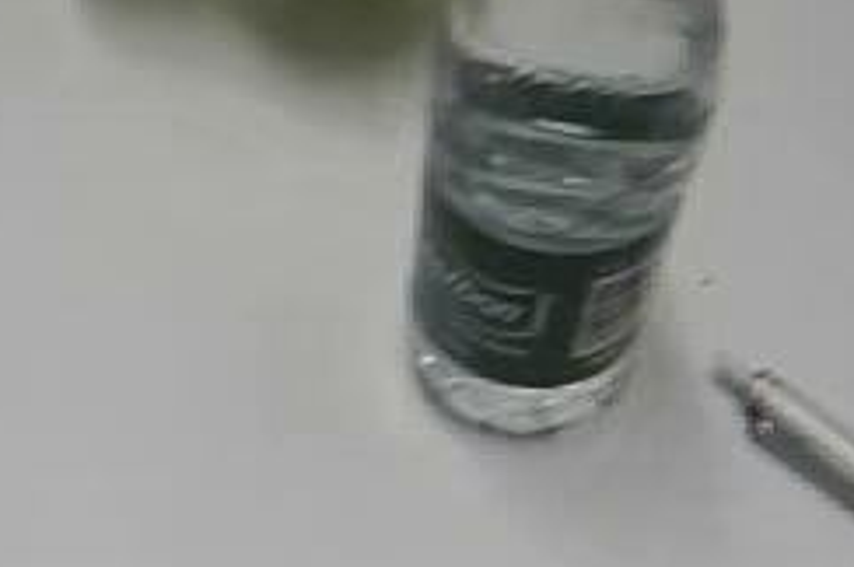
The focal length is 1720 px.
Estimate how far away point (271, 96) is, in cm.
46.9
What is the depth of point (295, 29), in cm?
47.9
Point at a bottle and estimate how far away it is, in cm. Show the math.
Pixel: (579, 61)
Edges: (435, 77), (709, 108)
Size in the image = √((709 − 435)² + (108 − 77)²) = 276 px
Actual size ≈ 5.5 cm
Depth = focal length × actual size ÷ size in the image = 1720 × 5.5 ÷ 276 = 34.3 cm
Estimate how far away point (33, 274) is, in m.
0.442
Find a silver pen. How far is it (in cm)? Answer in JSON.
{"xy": [789, 425], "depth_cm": 41.8}
